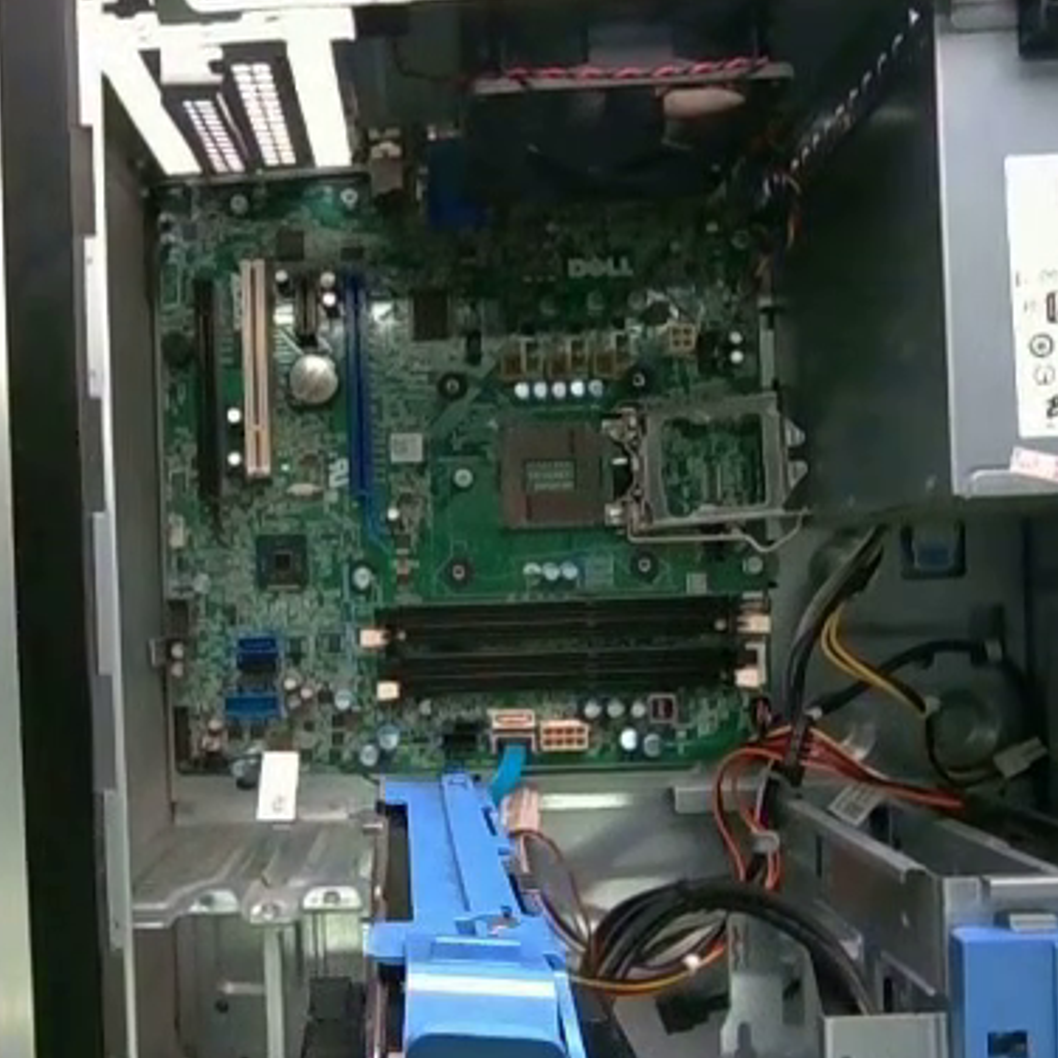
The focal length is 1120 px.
how wide would u say the motherboard near (476, 479) is
Report lengths in mm.
245
Depth reading at the motherboard near (476, 479)? Report lengths in mm.
451
